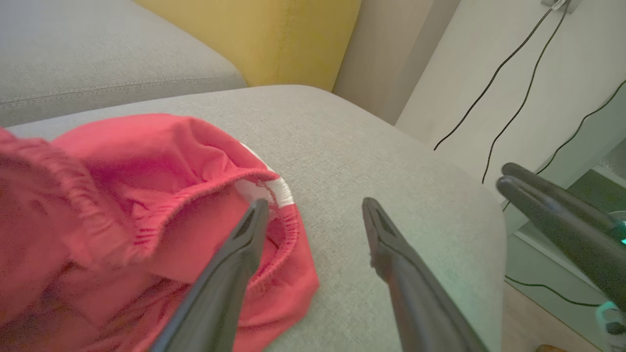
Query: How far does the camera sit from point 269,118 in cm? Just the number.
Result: 36.7
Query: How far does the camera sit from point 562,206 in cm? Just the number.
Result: 14.4
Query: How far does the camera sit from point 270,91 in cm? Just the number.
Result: 47.4
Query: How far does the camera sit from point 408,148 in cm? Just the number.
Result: 43.9
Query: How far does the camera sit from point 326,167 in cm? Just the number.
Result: 30.1
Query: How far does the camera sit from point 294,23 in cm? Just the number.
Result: 55.7
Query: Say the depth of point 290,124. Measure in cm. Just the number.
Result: 36.9
